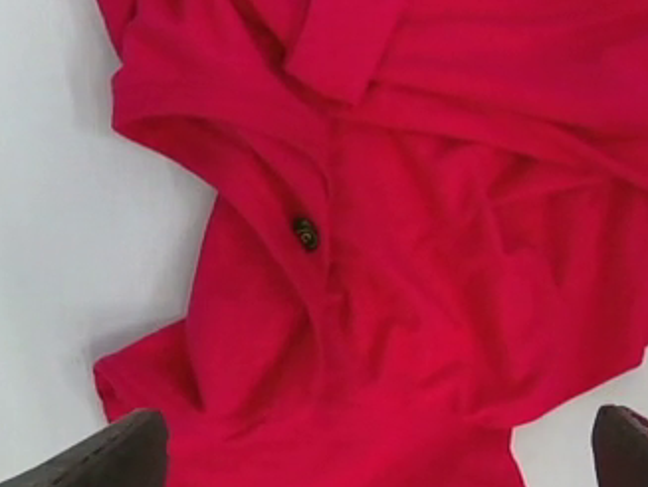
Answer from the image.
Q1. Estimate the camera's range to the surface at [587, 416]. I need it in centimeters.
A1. about 41.0 centimetres

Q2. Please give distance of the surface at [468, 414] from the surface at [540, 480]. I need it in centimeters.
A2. about 5.8 centimetres

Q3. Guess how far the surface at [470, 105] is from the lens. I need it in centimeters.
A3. about 40.3 centimetres

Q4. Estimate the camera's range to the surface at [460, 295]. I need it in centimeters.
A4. about 39.9 centimetres

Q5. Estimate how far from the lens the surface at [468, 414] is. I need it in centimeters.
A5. about 39.2 centimetres

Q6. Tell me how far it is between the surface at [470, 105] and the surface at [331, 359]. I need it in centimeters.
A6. about 14.8 centimetres

